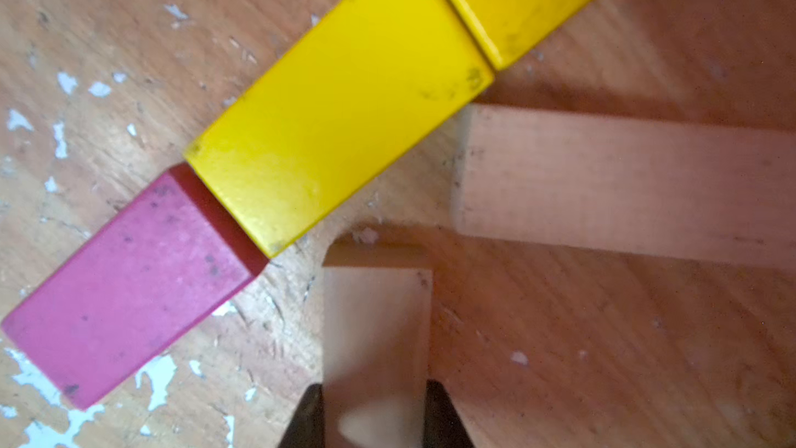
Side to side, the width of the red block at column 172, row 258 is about 28 millimetres.
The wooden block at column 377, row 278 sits 79 millimetres from the camera.
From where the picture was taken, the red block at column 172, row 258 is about 79 millimetres away.
